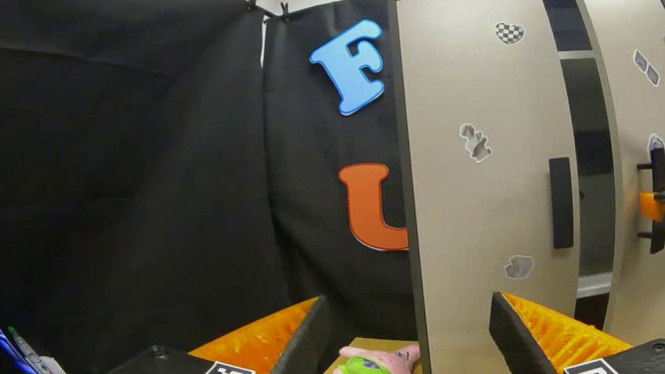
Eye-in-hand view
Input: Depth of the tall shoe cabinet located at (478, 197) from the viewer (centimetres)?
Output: About 43 centimetres
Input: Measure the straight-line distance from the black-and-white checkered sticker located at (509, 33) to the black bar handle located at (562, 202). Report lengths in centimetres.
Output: About 31 centimetres
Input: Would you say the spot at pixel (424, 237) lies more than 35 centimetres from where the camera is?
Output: Yes
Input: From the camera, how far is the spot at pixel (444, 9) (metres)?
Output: About 0.42 metres
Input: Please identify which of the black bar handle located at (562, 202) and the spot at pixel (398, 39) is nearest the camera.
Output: The black bar handle located at (562, 202)
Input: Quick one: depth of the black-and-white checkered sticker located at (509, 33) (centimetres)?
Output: About 38 centimetres
